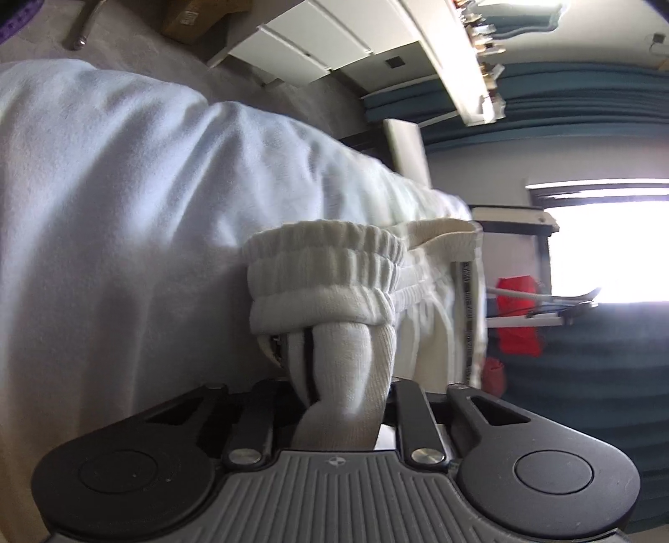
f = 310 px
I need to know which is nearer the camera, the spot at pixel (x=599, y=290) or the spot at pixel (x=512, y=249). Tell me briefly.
The spot at pixel (x=599, y=290) sits closer.
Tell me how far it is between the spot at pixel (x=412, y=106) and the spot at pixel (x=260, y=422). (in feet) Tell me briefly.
Close to 6.4 feet.
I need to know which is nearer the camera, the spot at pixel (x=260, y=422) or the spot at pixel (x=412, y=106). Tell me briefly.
I'd say the spot at pixel (x=260, y=422).
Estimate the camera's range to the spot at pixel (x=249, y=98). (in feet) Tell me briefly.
It's 3.2 feet away.
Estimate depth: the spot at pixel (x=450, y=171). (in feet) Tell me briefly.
The spot at pixel (x=450, y=171) sits about 5.6 feet away.
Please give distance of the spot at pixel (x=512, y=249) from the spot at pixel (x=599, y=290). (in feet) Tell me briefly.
roughly 2.3 feet
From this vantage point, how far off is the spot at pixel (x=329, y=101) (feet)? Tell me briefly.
4.7 feet from the camera.
